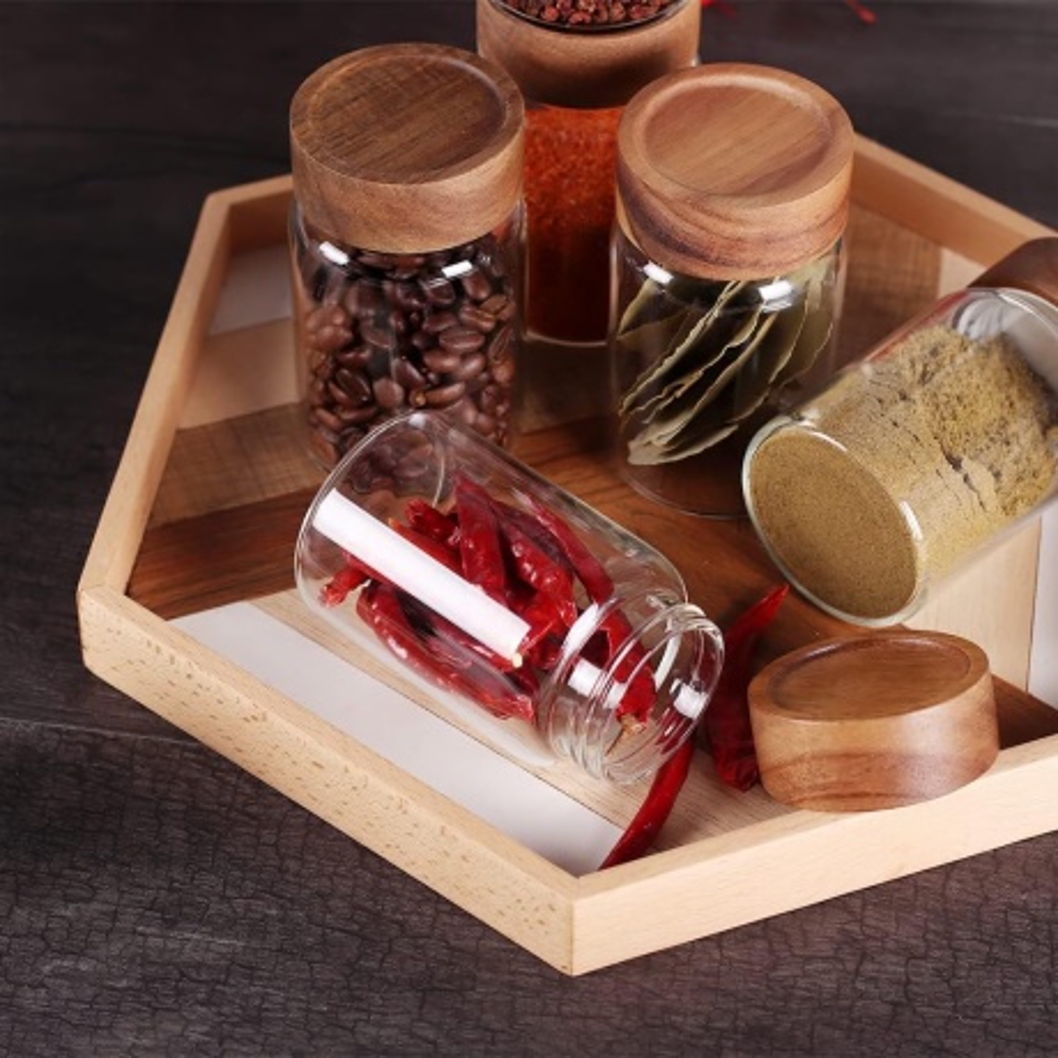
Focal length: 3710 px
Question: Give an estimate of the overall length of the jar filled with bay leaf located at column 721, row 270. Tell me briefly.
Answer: around 119 millimetres

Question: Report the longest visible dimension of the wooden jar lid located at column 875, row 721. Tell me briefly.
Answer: close to 61 millimetres

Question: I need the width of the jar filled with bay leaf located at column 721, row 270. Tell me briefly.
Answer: Around 61 millimetres across.

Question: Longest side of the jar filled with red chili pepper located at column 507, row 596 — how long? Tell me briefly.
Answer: 114 millimetres or so.

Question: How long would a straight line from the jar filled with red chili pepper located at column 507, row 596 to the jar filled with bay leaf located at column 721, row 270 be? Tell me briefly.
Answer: Approximately 104 millimetres.

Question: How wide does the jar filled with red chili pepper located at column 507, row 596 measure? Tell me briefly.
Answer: Probably around 64 millimetres.

